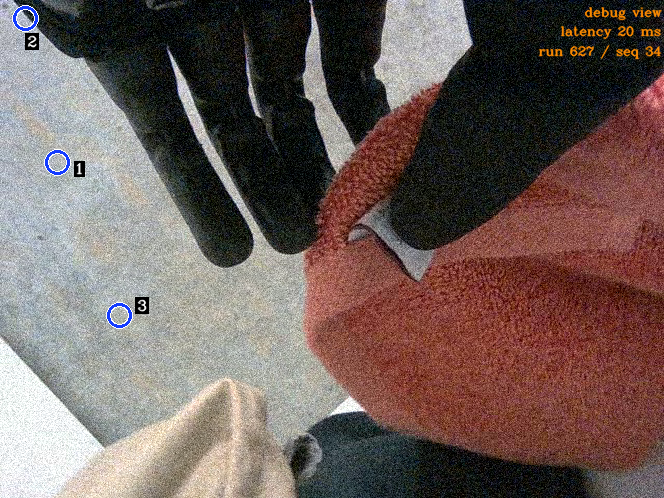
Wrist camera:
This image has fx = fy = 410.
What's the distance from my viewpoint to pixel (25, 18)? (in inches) 22.3
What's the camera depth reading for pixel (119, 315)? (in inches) 23.0
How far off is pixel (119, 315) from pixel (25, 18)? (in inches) 17.2
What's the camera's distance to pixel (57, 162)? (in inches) 22.5
